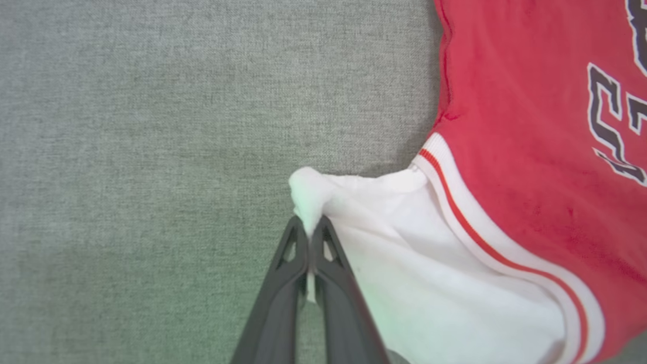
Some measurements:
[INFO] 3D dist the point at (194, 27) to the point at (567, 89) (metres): 0.183
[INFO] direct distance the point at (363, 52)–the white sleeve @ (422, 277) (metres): 0.104
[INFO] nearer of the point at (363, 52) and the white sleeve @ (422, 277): white sleeve @ (422, 277)
